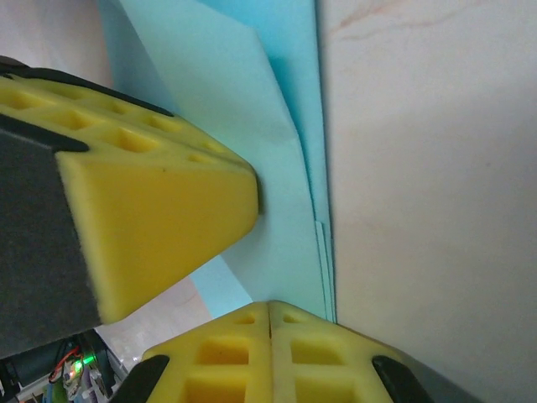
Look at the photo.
To be level with the paper at pixel (190, 59), the gripper must still advance 23mm.
For a straight-on approach to the paper at pixel (190, 59), shift the end effector 21mm left and 67mm up.
